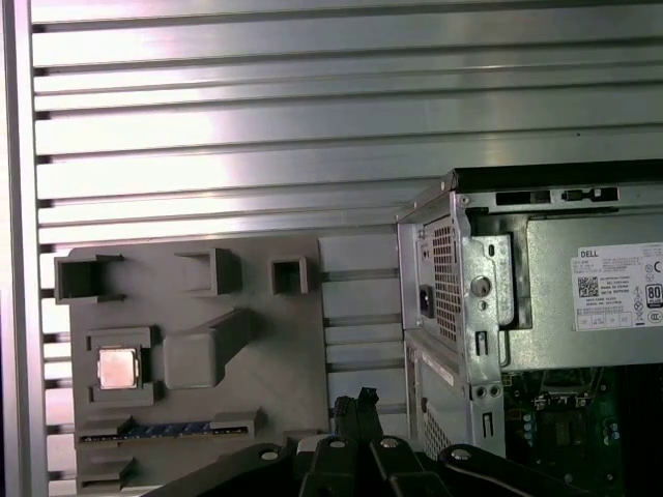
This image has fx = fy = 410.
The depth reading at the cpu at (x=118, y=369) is 341 millimeters.
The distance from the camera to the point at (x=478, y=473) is 97 millimeters.
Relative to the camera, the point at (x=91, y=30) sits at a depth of 371 millimeters.
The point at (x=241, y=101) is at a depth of 370 millimeters.
